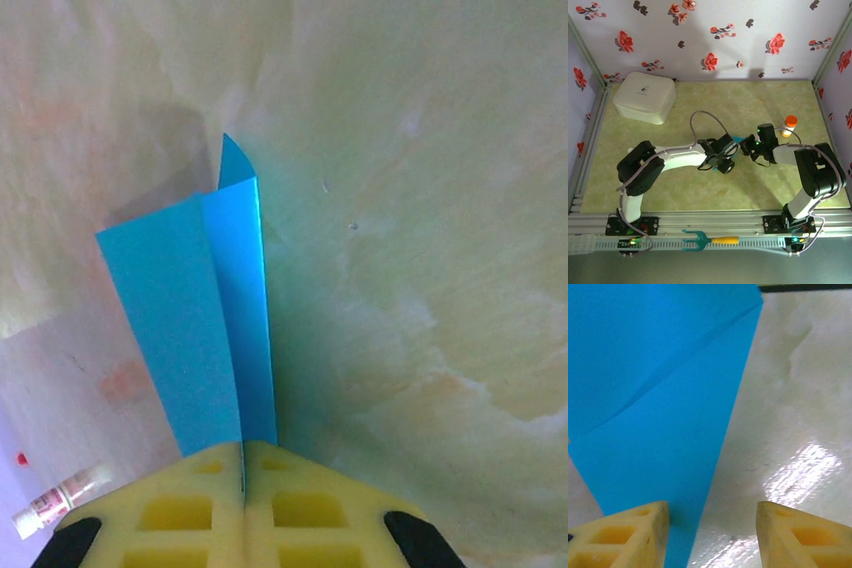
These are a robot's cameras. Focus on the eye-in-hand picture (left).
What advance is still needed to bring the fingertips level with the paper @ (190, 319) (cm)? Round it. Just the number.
4
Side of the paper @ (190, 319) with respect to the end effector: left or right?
left
